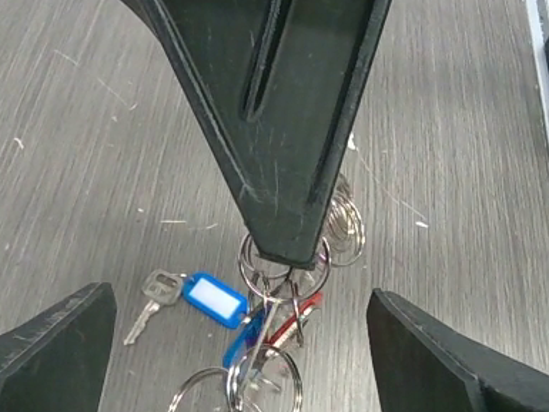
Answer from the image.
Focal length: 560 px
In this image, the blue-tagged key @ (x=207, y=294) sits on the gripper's left.
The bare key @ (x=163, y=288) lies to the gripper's left.
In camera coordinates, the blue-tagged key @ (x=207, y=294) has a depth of 35.4 centimeters.
